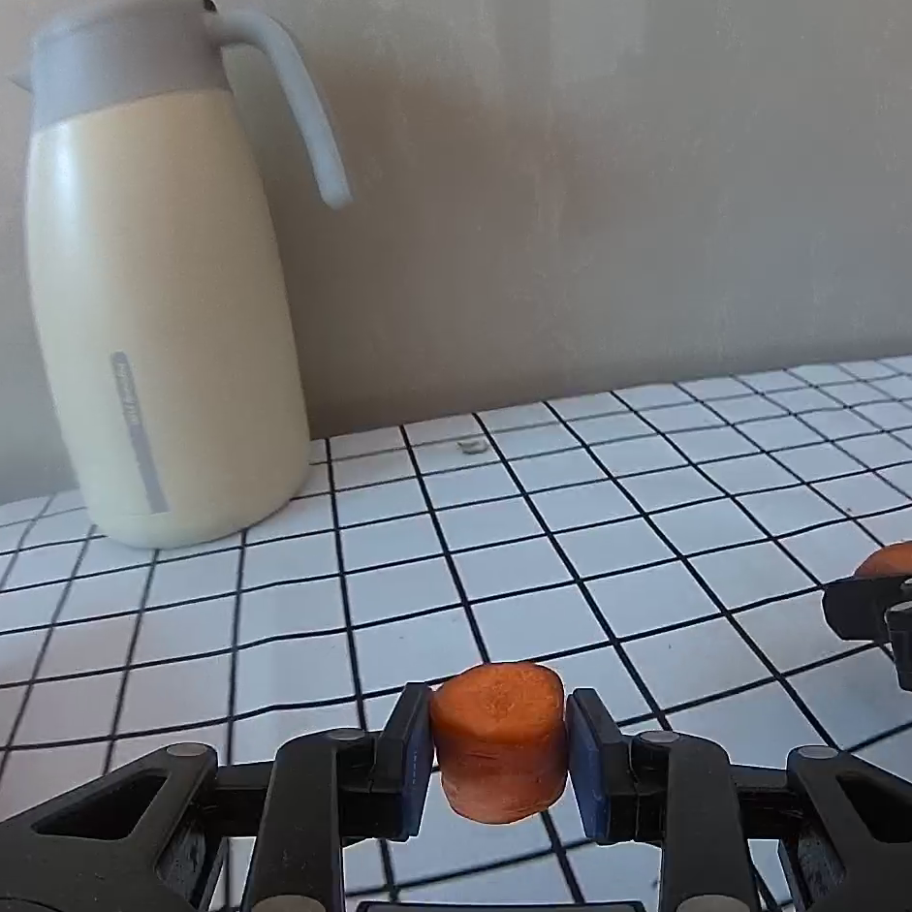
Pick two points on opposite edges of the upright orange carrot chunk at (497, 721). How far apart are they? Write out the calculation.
True size ≈ 3.3 cm
Edge pixels: (495, 664), (503, 824)
Size in pixels = √((503 - 495)² + (824 - 664)²) = 160 px
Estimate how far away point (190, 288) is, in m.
0.29
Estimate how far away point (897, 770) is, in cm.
19.7
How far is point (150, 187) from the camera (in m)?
0.26
